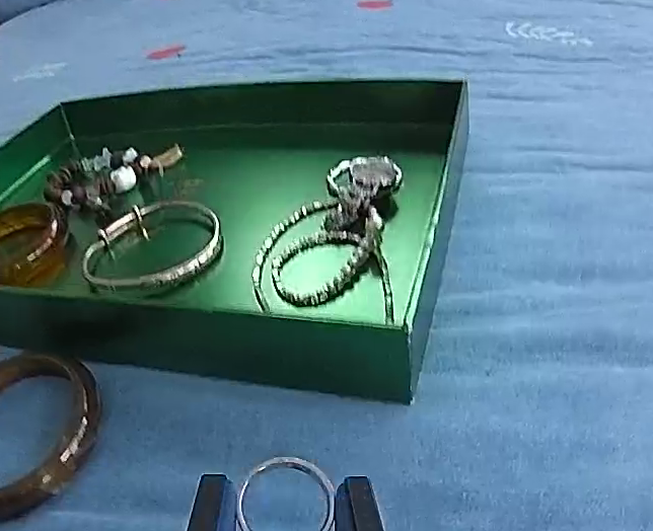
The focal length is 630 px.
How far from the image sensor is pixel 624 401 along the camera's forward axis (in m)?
0.20

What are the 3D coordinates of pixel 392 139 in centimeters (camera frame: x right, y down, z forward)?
(4.0, -7.5, 36.7)

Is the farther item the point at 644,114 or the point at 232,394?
the point at 644,114

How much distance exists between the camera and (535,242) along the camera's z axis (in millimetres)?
275

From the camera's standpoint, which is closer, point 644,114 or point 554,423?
point 554,423

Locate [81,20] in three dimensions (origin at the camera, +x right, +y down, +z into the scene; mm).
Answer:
(-398, -419, 932)

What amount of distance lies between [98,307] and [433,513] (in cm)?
13.9

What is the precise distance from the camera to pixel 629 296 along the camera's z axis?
9.40 inches

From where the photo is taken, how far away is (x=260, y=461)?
0.19 meters

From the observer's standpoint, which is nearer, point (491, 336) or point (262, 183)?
point (491, 336)

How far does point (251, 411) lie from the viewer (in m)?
0.21

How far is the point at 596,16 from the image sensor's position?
0.62 m

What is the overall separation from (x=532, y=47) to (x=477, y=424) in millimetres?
441

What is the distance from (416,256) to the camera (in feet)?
0.89

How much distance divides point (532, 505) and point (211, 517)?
11.1 centimetres

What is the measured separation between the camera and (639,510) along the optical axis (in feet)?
0.53

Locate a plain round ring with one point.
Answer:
(285, 507)

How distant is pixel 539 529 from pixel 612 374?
7.1 centimetres
